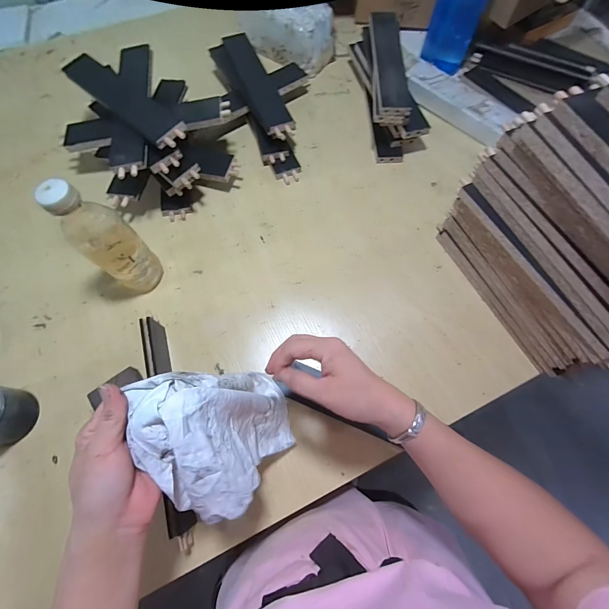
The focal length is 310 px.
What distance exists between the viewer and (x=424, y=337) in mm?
513

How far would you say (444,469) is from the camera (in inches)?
11.30

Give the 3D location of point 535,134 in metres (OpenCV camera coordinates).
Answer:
(0.262, -0.193, 0.350)

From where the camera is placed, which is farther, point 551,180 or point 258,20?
point 258,20

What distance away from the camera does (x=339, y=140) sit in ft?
2.208

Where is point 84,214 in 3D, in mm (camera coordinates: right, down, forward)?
(-275, -113, 401)

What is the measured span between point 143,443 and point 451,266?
0.529 meters

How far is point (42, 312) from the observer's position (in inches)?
21.08

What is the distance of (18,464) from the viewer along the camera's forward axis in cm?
45.3

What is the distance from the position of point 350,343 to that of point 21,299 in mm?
557

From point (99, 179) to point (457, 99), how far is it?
77.0 cm

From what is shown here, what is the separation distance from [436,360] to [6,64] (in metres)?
1.142

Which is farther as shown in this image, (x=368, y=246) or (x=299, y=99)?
(x=299, y=99)

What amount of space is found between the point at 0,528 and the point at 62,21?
3.727 feet

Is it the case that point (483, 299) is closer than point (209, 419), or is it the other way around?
point (209, 419)

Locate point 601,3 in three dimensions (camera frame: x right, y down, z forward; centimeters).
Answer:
(140.3, -142.3, 145.9)

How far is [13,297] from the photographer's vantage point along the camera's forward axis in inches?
21.26

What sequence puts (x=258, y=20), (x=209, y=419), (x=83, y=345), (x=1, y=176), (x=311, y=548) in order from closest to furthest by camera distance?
(x=209, y=419) → (x=311, y=548) → (x=83, y=345) → (x=1, y=176) → (x=258, y=20)

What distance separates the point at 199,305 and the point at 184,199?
0.206 m

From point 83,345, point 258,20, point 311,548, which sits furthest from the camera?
point 258,20

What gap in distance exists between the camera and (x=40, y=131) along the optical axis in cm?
68.1

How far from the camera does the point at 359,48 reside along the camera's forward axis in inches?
27.50

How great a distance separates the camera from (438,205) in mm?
614
